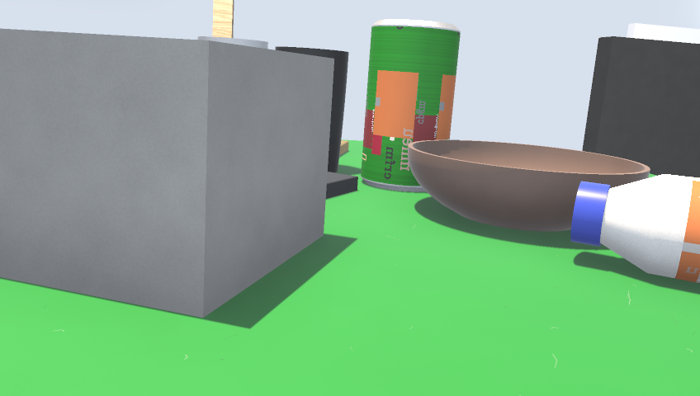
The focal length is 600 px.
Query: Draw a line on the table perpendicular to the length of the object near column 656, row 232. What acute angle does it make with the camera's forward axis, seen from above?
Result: 28 deg
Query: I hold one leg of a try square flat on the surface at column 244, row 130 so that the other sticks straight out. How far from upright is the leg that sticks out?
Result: 90 deg
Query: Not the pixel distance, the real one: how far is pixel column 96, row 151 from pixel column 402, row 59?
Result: 26.8 cm
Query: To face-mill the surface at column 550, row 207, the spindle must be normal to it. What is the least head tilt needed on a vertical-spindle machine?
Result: 53 deg
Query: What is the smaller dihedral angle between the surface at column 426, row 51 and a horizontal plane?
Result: 90 deg
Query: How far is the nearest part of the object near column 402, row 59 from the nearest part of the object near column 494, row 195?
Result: 0.5 cm
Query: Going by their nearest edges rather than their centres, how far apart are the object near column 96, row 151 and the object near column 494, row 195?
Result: 7.1 cm
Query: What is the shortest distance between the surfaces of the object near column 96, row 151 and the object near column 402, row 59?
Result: 14.3 cm
